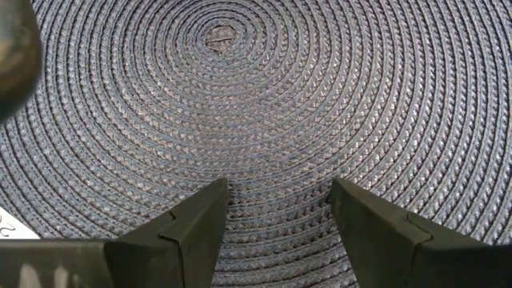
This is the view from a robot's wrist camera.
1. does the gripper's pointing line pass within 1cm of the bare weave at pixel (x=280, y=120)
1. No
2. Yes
1. No
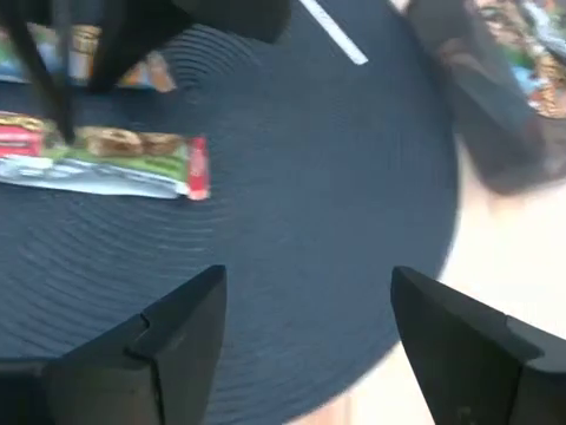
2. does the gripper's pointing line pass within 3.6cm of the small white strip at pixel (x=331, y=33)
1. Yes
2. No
2. No
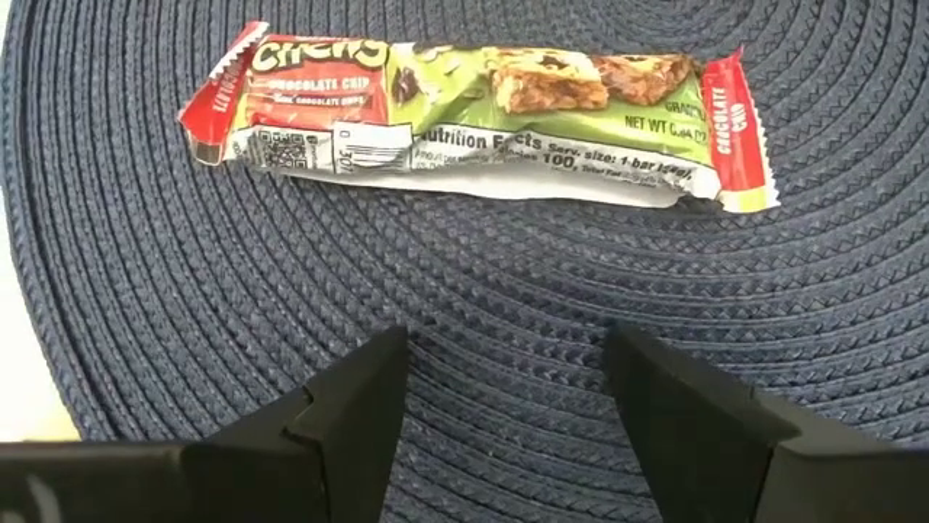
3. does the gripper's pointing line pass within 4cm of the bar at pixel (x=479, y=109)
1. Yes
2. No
2. No
